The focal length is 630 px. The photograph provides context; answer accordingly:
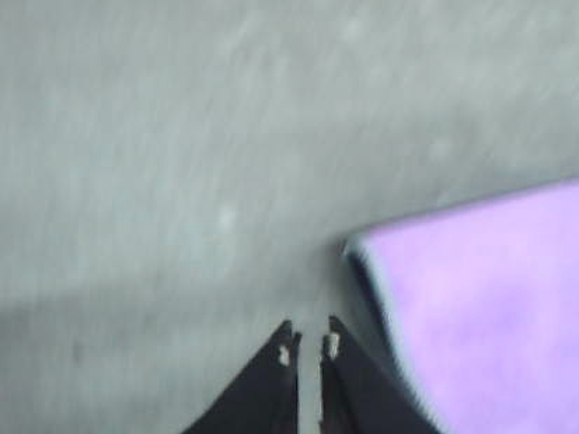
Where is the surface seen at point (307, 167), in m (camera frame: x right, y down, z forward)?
(0.009, -0.025, 0.322)

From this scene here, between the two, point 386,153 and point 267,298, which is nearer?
point 267,298

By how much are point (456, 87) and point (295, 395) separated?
0.30 metres

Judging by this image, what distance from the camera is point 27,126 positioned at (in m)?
0.30

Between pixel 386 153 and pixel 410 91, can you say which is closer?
pixel 386 153

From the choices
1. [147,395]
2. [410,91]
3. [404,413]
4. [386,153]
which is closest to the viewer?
[404,413]

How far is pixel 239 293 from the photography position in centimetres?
28.6

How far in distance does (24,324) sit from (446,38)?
0.921ft

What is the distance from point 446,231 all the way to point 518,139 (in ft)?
0.33

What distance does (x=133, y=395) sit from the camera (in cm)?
25.9

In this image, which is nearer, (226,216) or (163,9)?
(226,216)

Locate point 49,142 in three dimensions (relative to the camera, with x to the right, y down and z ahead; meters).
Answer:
(-0.111, -0.035, 0.299)

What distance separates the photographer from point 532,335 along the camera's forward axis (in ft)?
0.96

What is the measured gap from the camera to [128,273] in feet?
0.92

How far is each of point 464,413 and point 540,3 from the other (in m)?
0.29

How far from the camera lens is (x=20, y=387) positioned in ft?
0.83

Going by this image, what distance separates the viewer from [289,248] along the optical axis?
30.1cm

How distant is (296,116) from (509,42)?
0.16m

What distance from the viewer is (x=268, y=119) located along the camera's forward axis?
33.0 centimetres

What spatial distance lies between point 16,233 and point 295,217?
0.405 ft

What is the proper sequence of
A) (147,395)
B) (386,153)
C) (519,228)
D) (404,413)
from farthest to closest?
(386,153) → (519,228) → (147,395) → (404,413)

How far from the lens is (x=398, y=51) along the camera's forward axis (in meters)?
0.37

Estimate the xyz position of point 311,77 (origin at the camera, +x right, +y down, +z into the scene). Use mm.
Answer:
(12, -77, 348)
